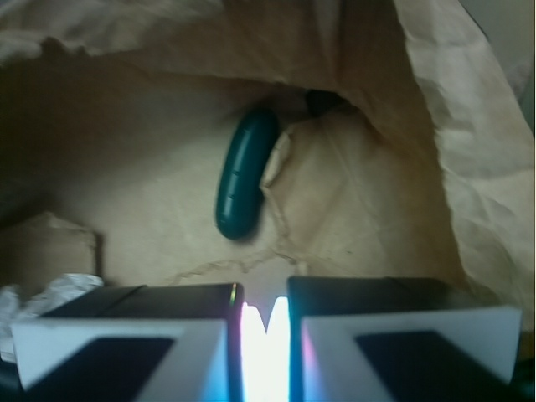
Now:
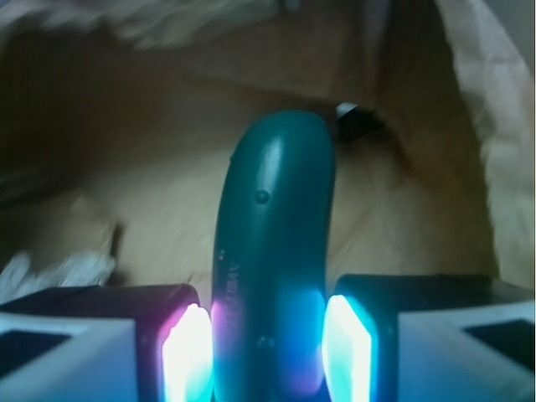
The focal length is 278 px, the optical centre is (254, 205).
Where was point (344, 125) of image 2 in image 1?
[311, 100]
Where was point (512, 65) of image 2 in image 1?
[469, 47]
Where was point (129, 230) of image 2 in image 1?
[110, 238]
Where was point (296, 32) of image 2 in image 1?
[246, 22]
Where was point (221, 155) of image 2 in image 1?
[192, 147]
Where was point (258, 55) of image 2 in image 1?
[211, 48]
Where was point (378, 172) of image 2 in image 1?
[350, 145]
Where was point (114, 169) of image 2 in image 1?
[85, 177]
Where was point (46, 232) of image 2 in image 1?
[30, 252]
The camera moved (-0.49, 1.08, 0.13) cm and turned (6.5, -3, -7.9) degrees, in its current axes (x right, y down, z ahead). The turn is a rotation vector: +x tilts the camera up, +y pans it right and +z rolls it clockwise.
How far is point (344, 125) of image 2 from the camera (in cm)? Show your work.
Match in image 1: (311, 100)
Lens distortion: small
Without the rotation = (311, 100) rotated by (-6.5, 3, 7.9) degrees = (336, 143)
Parallax in y = 143 - 125 = 18 px
Pixels from centre = 143 - 205 = -62 px
Depth = (focal length * move down - pixels from centre * move ahead) / parallax = (278 * 1.08 - (-62) * 0.13) / 18 = (300.24 - (-8.06)) / 18 = 308.3 / 18 = 17.1 cm
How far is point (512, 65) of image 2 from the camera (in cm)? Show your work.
Match in image 1: (469, 47)
Lens distortion: too large to triangulate
Depth ≈ 5.8 cm
